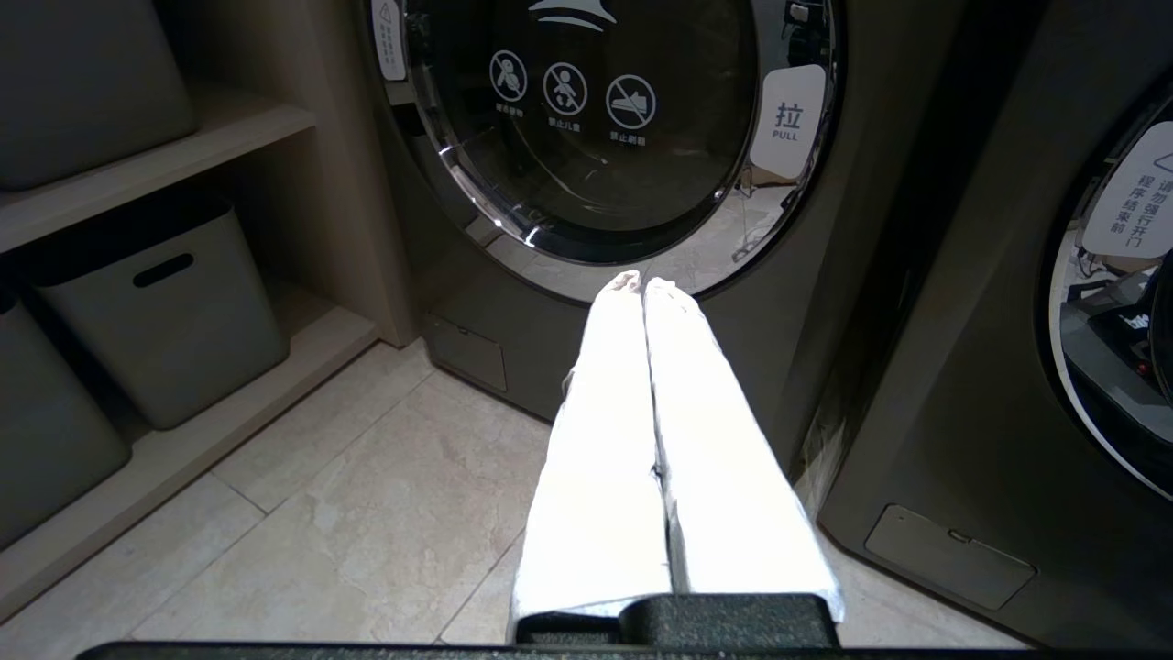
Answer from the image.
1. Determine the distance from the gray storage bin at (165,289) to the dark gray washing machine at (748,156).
around 0.803 m
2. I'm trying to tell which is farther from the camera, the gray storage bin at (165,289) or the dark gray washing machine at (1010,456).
the gray storage bin
